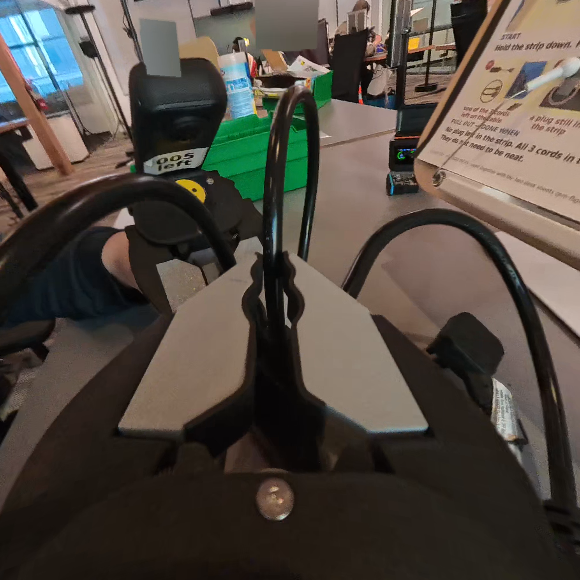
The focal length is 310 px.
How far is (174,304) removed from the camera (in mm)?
183

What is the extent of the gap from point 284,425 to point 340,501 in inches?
4.86

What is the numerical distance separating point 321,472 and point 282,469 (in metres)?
0.024

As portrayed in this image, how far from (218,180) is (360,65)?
239.8 centimetres

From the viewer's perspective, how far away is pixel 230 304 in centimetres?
9.8

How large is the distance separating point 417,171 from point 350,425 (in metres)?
0.293

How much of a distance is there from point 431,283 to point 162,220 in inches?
9.40

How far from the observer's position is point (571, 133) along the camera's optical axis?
0.191 meters

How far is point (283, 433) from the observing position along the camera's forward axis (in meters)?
0.174

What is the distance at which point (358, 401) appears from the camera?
0.234 feet

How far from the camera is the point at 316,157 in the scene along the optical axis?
0.574ft

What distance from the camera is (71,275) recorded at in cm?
29.7

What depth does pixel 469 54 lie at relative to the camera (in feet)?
0.896

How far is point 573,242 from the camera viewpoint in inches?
6.55

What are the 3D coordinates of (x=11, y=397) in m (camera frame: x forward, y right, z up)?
(1.264, -1.172, -0.447)

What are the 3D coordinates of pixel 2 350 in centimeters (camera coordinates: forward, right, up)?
(41.0, -39.5, -8.3)

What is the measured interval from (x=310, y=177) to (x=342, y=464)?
154 millimetres

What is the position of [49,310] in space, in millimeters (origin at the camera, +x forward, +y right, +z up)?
(324, -259, -21)
